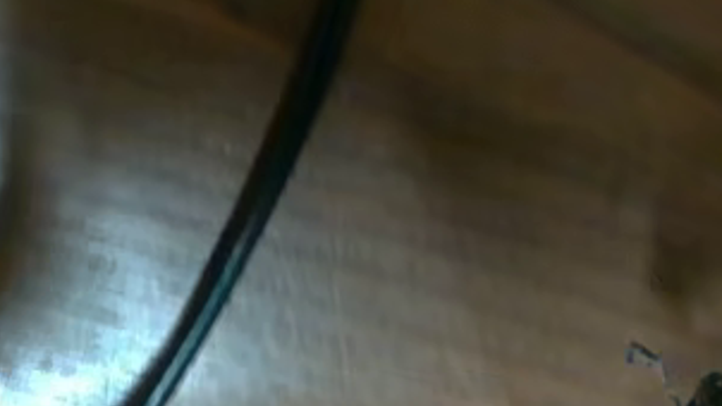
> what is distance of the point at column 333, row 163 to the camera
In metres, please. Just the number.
0.107
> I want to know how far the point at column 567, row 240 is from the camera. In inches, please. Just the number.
4.6
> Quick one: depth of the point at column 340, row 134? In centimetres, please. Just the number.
10.6
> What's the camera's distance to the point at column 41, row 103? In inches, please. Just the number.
3.9
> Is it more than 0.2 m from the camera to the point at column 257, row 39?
no
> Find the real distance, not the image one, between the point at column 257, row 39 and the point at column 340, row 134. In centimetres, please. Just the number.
1.7
